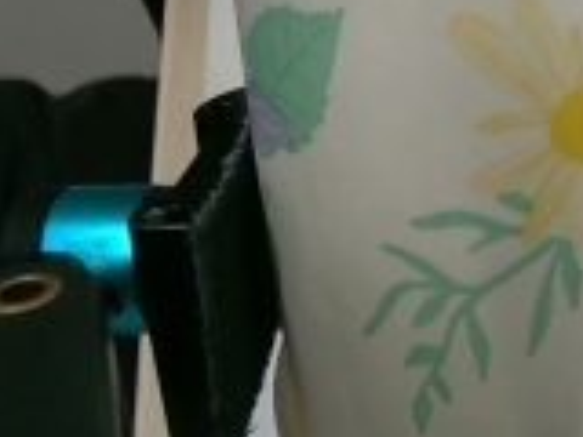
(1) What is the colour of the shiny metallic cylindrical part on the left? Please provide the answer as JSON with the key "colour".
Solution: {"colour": "turquoise"}
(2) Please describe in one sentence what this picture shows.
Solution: The picture is a close-up of a pale cup printed with flowers and leaves, beside a black gripper part with a shiny cylindrical component.
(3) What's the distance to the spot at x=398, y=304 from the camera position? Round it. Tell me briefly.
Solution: The distance from the camera to the spot at x=398, y=304 is 8cm.
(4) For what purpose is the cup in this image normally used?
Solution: Holding drinks.
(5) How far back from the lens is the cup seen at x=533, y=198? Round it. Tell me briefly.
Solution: The depth of the cup seen at x=533, y=198 is 7cm.
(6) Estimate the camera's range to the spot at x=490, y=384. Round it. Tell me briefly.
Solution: The spot at x=490, y=384 is at a depth of 8cm.
